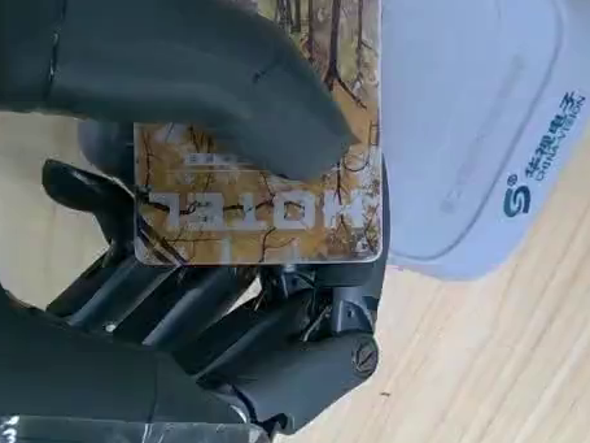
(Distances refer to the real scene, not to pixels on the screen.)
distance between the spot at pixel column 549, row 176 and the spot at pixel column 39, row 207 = 0.167 m
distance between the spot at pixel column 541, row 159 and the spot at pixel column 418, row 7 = 0.051 m
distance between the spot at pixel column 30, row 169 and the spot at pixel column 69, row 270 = 0.039 m
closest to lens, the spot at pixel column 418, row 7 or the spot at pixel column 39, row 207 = the spot at pixel column 418, row 7
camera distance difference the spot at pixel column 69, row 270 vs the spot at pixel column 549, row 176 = 0.064 m
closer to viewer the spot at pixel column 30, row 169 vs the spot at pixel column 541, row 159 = the spot at pixel column 541, row 159
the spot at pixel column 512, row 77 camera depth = 0.139 m
